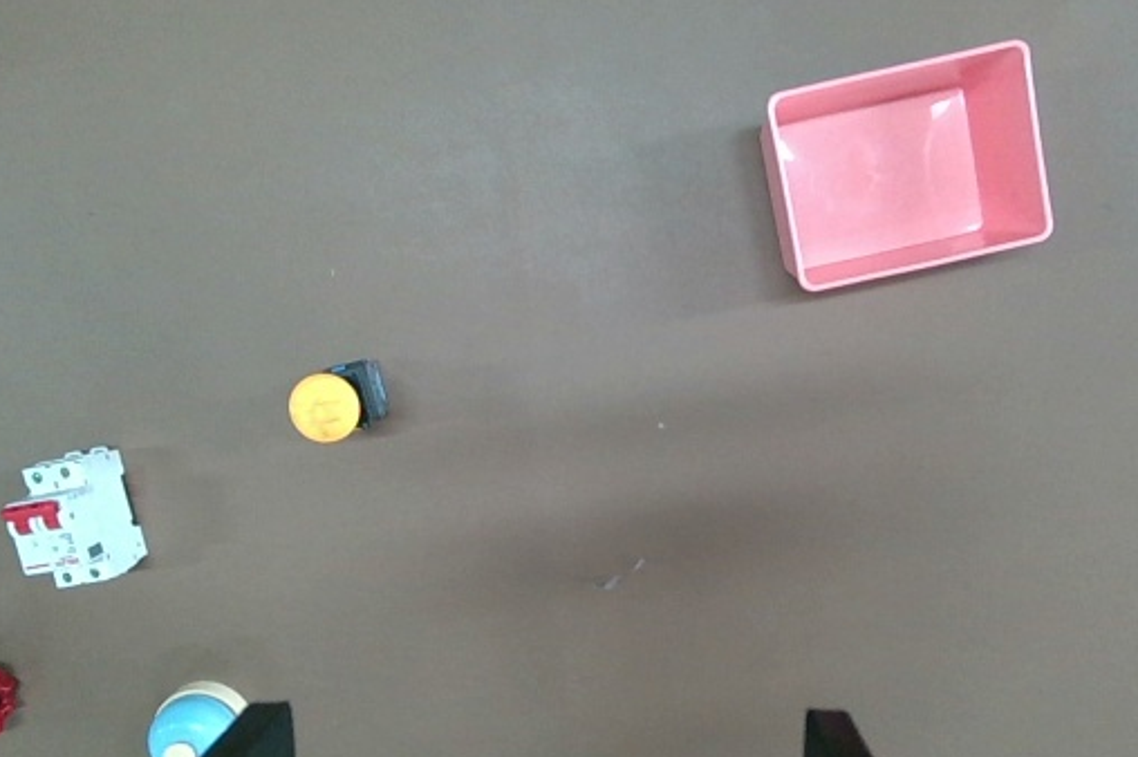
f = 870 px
For the pink box at (906, 166) to get to the yellow button, it must be dragged across the image to the left.
Considering only the image's vertical axis, the way the pink box at (906, 166) lies from the yellow button is up.
